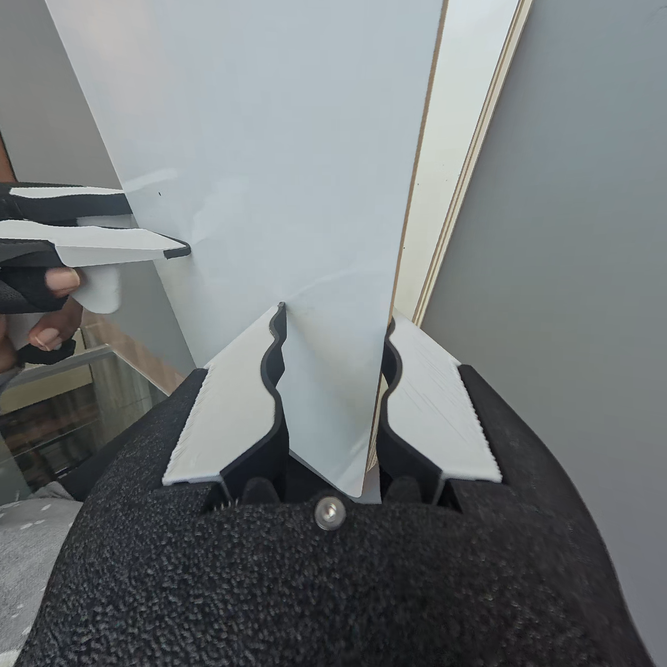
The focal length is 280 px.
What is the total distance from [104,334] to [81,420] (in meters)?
1.87

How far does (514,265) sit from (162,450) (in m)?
0.17

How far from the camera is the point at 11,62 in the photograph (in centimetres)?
43.2

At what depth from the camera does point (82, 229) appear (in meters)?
0.17

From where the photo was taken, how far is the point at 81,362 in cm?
273.3

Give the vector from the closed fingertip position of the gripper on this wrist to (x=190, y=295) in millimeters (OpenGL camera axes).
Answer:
(-111, 15, -66)

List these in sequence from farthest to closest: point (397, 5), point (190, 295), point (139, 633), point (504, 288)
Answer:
point (190, 295) > point (504, 288) > point (397, 5) > point (139, 633)

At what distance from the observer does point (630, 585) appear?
0.527 ft

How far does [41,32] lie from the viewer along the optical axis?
35.3 centimetres

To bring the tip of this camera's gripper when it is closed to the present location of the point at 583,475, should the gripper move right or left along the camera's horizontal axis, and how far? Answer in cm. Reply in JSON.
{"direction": "right", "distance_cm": 14.1}

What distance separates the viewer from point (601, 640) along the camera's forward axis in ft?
0.14

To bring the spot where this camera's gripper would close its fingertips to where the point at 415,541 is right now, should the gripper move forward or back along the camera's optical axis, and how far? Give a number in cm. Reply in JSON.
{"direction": "back", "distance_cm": 10.5}

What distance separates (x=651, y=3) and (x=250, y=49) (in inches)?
5.65

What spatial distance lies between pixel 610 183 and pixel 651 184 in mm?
13

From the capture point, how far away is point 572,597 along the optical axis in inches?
1.77

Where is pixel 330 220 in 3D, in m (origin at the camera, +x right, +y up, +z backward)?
(-0.001, 0.044, -0.109)

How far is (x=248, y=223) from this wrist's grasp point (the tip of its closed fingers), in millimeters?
60

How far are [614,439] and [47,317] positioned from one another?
36.3 centimetres

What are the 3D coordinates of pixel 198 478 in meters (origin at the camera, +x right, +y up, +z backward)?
(-0.029, -0.032, -0.061)

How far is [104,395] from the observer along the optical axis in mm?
3728

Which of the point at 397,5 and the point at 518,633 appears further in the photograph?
the point at 397,5

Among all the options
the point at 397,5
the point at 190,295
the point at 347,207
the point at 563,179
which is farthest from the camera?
the point at 190,295

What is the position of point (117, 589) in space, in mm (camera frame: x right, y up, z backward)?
(-33, -39, -43)

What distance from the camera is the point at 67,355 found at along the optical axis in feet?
0.78

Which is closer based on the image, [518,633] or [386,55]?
[518,633]

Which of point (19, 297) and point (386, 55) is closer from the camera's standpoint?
point (386, 55)

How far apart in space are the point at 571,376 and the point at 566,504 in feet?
0.39
